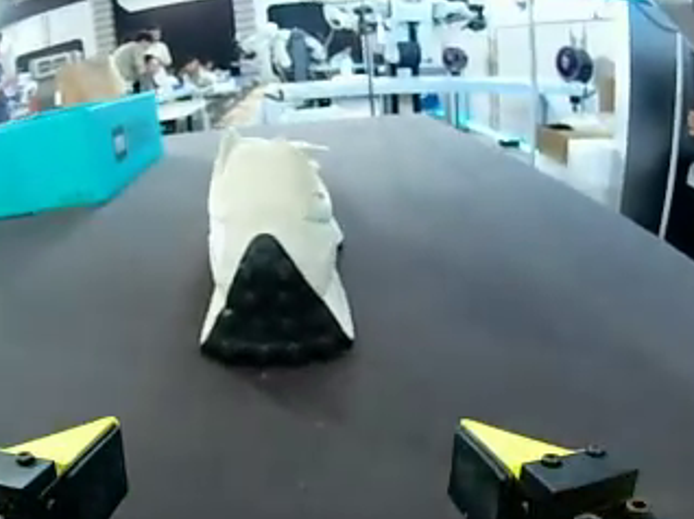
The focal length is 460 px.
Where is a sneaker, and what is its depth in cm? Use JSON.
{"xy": [276, 254], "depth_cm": 23.2}
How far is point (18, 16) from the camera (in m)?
5.06
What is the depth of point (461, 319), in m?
0.29
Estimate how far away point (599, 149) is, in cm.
174.6
